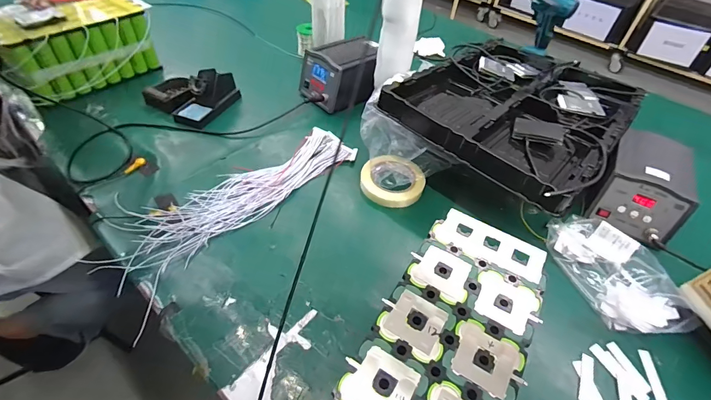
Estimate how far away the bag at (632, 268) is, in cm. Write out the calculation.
Opposite edges: (571, 215), (666, 333)
Real size ≈ 23.6 cm
Size in pixels = sqrt((666 - 571)^2 + (333 - 215)^2) = 151 px
Focal length ≈ 360 px
Distance from the camera = focal length * real size / size in pixels = 360 * 23.6 / 151 = 56.3 cm
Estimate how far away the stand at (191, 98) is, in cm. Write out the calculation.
Opposite edges: (147, 105), (231, 73)
Real size ≈ 20.2 cm
Size in pixels = sqrt((231 - 147)^2 + (105 - 73)^2) = 90 px
Distance from the camera = focal length * real size / size in pixels = 360 * 20.2 / 90 = 80.8 cm
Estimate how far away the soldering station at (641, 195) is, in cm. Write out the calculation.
Opposite edges: (674, 139), (628, 236)
Real size ≈ 19.4 cm
Size in pixels = sqrt((674 - 628)^2 + (236 - 139)^2) = 107 px
Distance from the camera = focal length * real size / size in pixels = 360 * 19.4 / 107 = 65.3 cm
